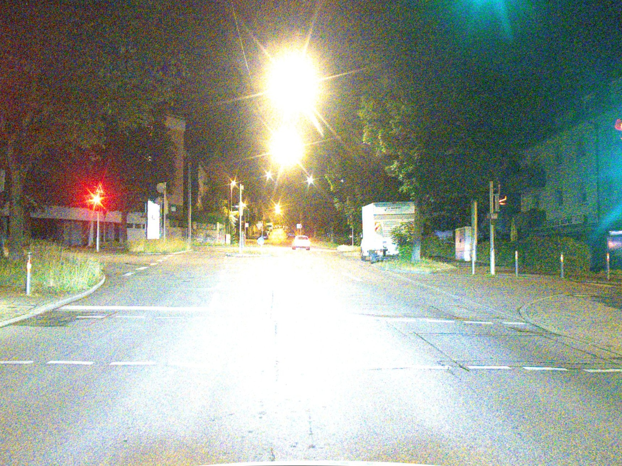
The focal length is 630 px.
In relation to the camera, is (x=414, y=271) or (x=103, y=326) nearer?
(x=103, y=326)

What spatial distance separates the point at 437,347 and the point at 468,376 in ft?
5.67

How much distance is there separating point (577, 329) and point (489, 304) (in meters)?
3.65

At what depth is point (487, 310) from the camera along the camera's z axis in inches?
525

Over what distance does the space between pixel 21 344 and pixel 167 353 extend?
2.18 metres

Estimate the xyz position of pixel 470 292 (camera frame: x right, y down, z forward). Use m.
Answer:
(4.28, 1.53, 16.94)

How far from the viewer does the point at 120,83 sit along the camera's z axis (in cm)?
1942

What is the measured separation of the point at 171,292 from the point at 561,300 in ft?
30.3

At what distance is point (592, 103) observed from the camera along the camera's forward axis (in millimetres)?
39850

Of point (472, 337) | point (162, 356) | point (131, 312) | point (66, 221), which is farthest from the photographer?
point (66, 221)

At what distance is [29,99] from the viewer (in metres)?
15.4

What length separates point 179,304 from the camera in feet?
43.9

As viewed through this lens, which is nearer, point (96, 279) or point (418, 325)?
point (418, 325)

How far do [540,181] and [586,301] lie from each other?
32.4 m

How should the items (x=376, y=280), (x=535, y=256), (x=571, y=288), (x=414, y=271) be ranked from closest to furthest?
(x=571, y=288), (x=376, y=280), (x=414, y=271), (x=535, y=256)

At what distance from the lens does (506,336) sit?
9837 mm

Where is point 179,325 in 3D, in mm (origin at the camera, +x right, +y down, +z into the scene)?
(-2211, 1483, 10524)

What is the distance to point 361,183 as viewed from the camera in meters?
46.0

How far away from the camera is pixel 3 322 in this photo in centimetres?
1012

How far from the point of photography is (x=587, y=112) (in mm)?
40289

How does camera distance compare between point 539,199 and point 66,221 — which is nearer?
point 539,199

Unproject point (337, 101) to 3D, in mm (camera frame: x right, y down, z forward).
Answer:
(1806, -8556, 42727)

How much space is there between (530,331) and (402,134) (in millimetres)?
18051
